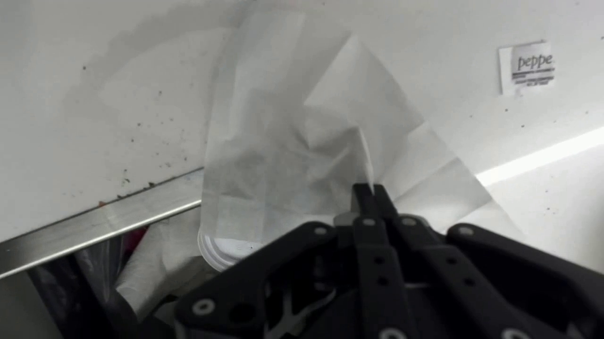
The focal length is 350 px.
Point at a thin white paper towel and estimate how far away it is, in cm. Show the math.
Pixel: (317, 127)
Endpoints: (211, 119), (446, 147)
Apparent size = √((446 - 211)² + (147 - 119)²) = 237 px
Actual size ≈ 12.1 cm
Distance = focal length × actual size / apparent size = 350 × 12.1 / 237 = 17.9 cm
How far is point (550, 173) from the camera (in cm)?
20.0
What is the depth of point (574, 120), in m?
0.194
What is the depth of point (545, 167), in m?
0.199
